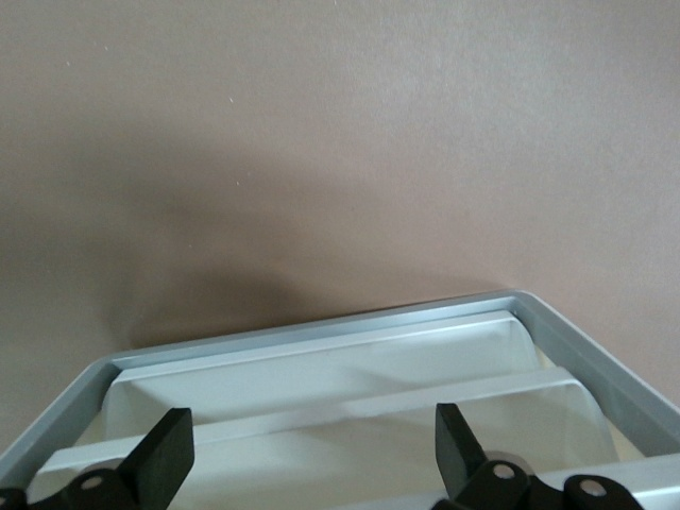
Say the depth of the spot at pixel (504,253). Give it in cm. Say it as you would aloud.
Twenty-six centimetres
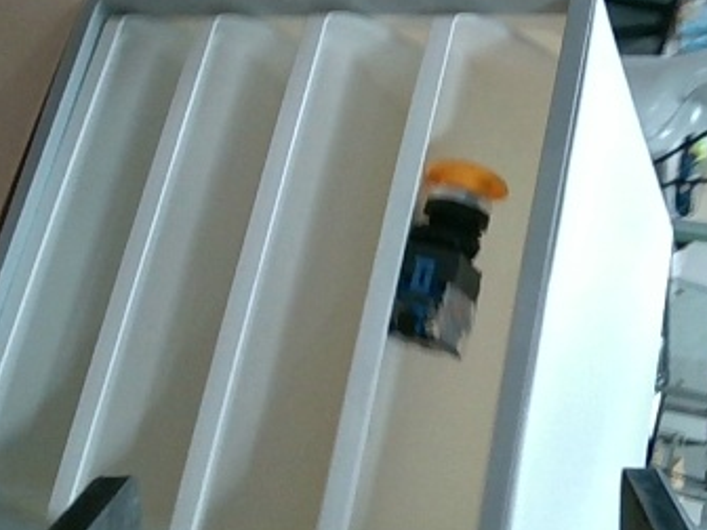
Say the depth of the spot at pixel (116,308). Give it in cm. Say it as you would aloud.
Thirty-nine centimetres
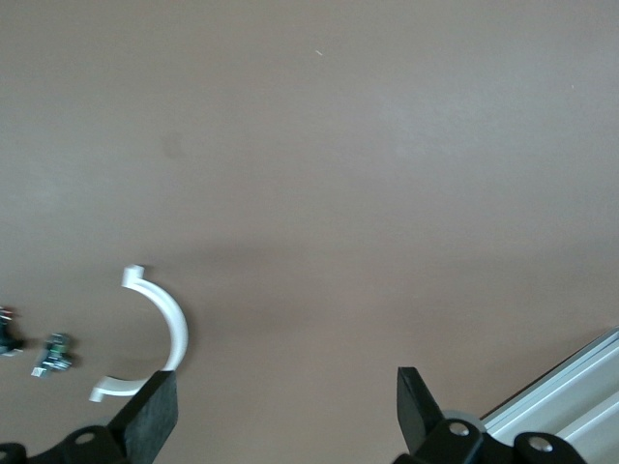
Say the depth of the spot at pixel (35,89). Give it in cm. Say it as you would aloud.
Forty-seven centimetres
